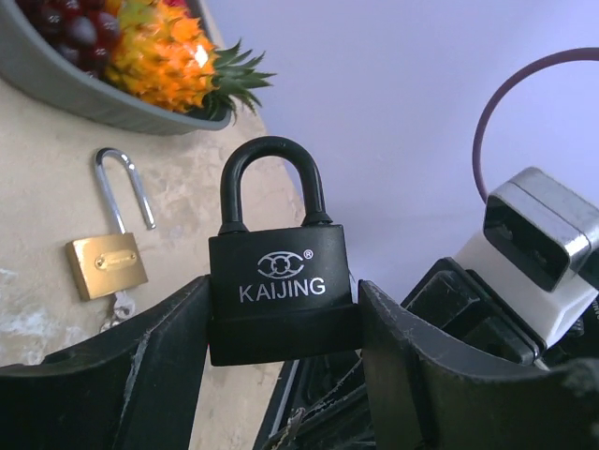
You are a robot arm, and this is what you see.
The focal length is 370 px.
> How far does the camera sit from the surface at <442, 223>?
0.752 m.
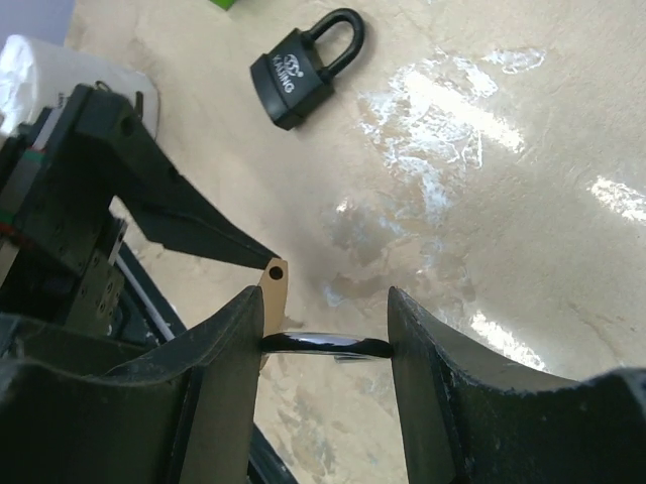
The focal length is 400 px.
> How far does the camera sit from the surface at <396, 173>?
0.260 m.
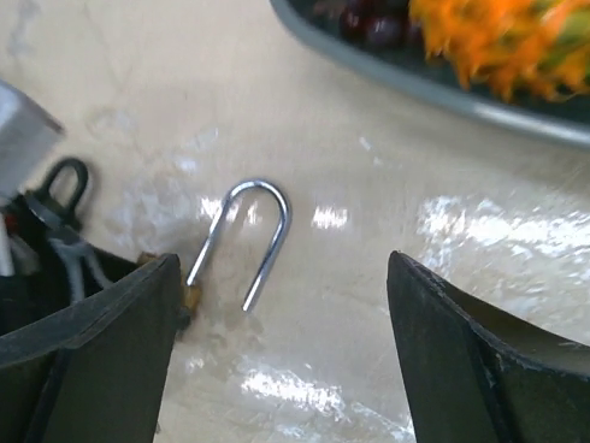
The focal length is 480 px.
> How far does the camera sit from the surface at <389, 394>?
0.263 m.
